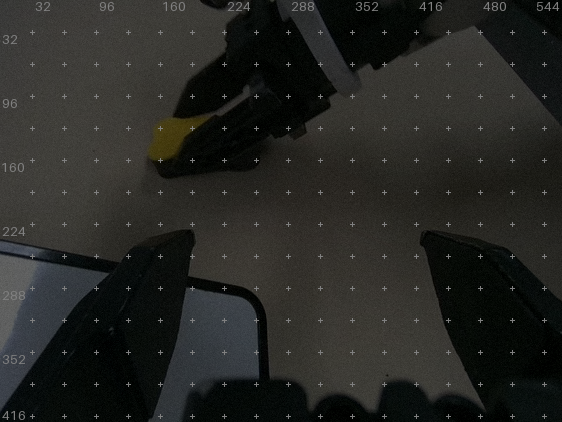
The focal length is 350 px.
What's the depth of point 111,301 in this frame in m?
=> 0.063 m
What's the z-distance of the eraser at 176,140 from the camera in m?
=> 0.210 m
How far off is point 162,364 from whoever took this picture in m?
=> 0.076 m
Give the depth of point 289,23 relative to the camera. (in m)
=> 0.146 m
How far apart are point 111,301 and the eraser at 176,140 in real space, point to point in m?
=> 0.162 m
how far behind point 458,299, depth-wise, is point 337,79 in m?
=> 0.073 m
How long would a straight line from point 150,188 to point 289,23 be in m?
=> 0.124 m
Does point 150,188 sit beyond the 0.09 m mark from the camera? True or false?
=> true
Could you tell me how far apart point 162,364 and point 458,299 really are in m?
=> 0.071 m
